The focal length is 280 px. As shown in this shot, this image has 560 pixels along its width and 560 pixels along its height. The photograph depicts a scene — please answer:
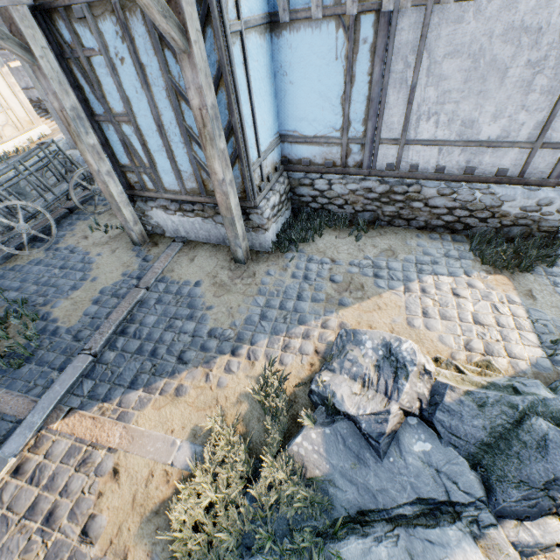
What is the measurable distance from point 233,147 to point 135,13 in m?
1.95

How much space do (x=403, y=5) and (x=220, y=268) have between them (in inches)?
192

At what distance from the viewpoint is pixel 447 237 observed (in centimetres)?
558

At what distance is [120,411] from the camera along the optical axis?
3725 mm

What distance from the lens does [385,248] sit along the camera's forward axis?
5520 mm

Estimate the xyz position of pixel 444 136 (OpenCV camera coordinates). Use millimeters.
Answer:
(2793, -2438, 4742)

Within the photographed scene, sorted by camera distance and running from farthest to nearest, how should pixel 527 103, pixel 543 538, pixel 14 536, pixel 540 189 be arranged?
pixel 540 189 > pixel 527 103 > pixel 14 536 > pixel 543 538

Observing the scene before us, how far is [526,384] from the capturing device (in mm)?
2949

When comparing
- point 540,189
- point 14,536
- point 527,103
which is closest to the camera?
point 14,536

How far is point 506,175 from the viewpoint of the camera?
479 centimetres

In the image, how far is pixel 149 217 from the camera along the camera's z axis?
20.7 ft

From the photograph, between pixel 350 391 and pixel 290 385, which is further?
pixel 290 385

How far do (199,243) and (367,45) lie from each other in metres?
4.63

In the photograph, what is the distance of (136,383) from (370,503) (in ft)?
10.7

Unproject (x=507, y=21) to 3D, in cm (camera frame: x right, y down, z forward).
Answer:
(296, -337, 365)

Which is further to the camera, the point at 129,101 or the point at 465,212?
the point at 465,212

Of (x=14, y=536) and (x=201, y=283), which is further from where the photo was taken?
(x=201, y=283)

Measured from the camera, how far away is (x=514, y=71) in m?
3.95

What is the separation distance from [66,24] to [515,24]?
20.2 feet

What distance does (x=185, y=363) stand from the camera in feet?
13.6

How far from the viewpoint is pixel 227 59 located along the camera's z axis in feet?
12.0

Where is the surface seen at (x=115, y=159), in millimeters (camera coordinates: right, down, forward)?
(-3233, -2358, 5488)

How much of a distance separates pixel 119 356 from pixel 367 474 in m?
3.78
